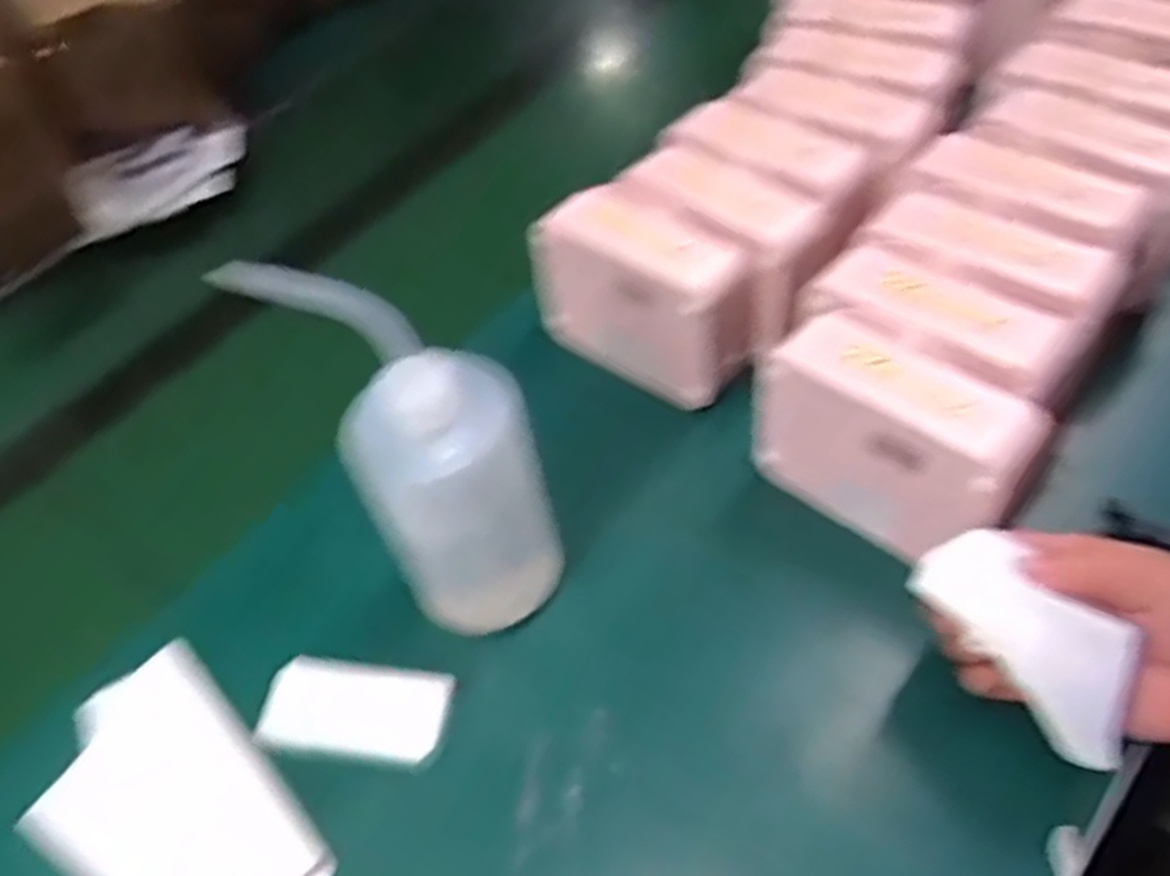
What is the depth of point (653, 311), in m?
0.552
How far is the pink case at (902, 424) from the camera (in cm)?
48.4
